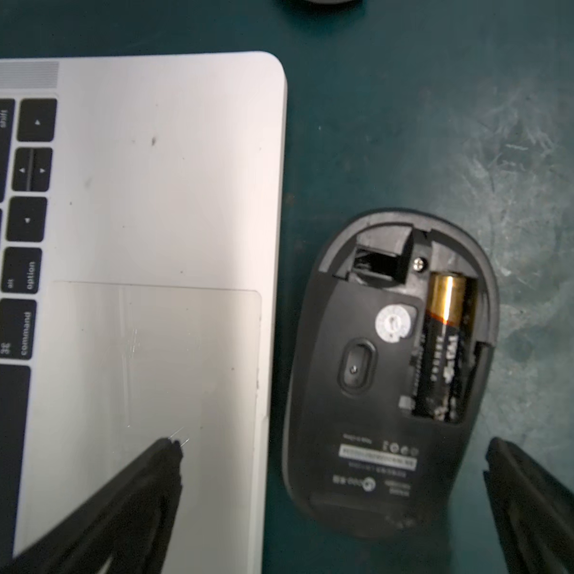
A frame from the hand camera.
Based on the photo, the length of the black mouse is estimated at 4 inches.
The range from the camera to the black mouse is 4 inches.
For the black mouse, the width is 2 inches.
Between the black mouse at column 393, row 371 and the laptop at column 159, row 199, the distance is 4 inches.
